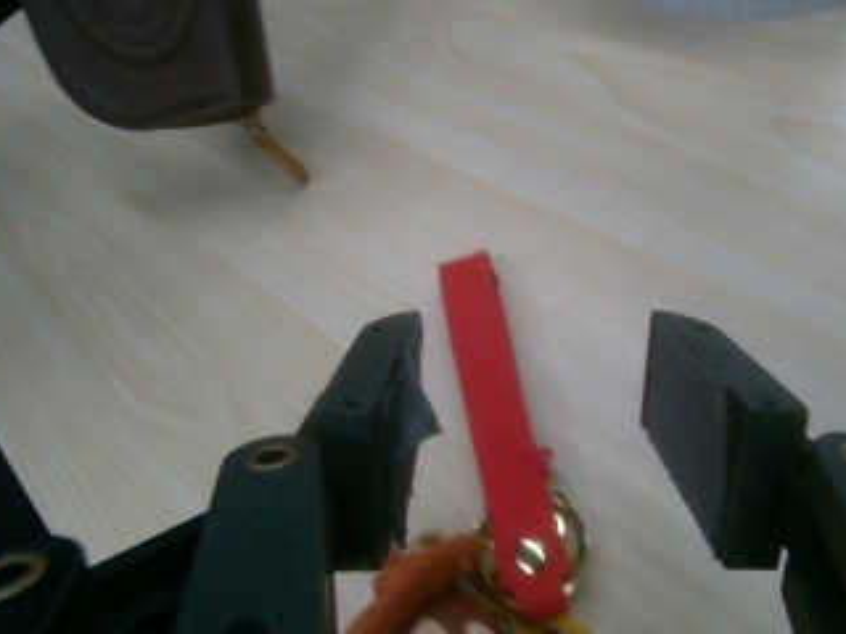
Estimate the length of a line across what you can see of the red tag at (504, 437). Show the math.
Real size ~ 1.5 cm
Edges: (475, 444), (530, 432)
Apparent size = sqrt((530 - 475)**2 + (444 - 432)**2) = 56 px
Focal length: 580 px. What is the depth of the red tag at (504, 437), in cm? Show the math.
Depth = focal length * real size / apparent size = 580 * 1.5 / 56 = 15.5 cm
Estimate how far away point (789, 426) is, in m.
0.07
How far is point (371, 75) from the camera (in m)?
0.27
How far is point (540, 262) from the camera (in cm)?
19.3
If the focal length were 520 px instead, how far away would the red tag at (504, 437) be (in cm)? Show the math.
Depth = focal length * real size / apparent size = 520 * 1.5 / 56 = 13.9 cm
